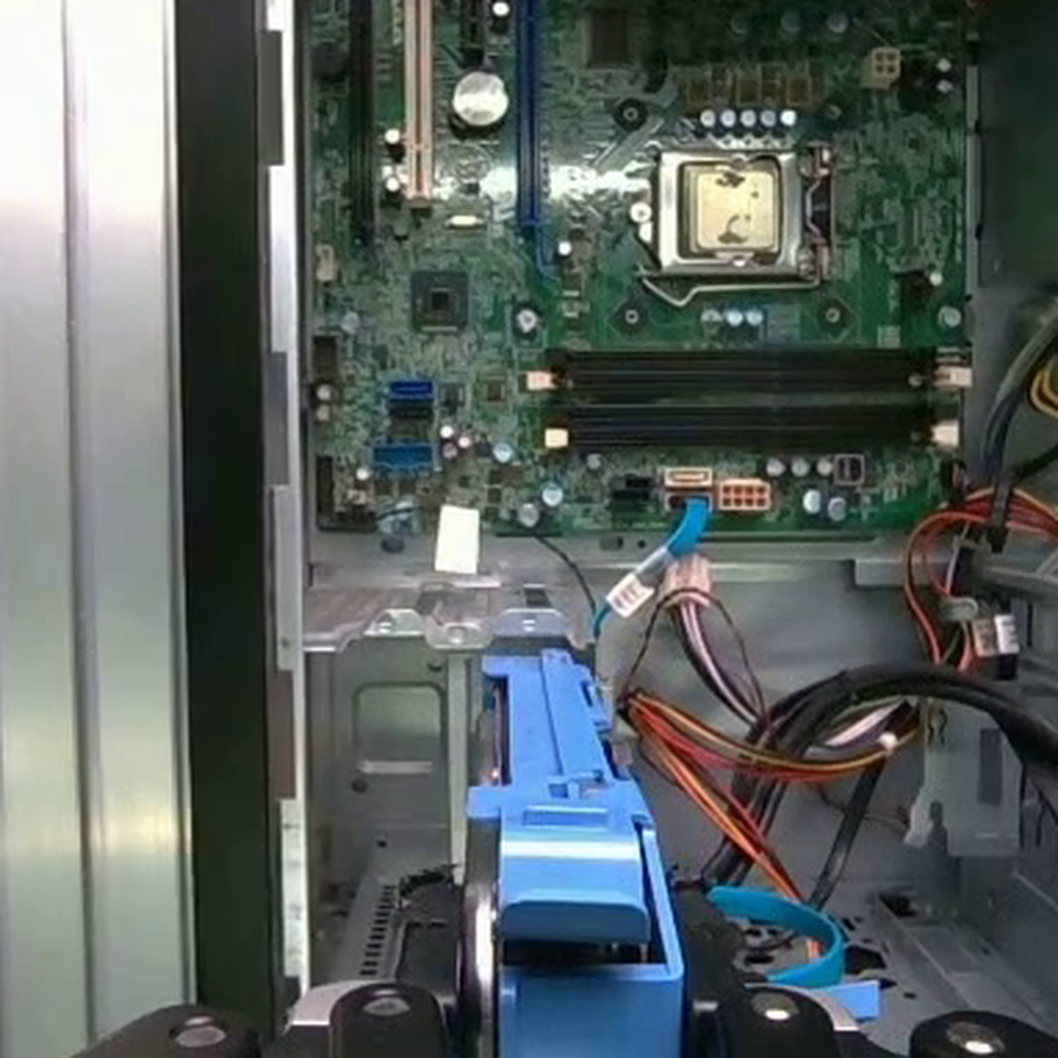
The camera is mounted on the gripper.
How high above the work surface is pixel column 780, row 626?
Its height is 0.000 m.
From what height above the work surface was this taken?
It's 0.427 m up.
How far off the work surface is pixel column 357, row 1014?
It's 0.323 m up.
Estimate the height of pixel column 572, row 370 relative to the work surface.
Its height is 0.019 m.
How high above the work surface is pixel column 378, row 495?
It's 0.015 m up.
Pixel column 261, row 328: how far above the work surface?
Its height is 0.171 m.
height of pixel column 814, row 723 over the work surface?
It's 0.052 m up.
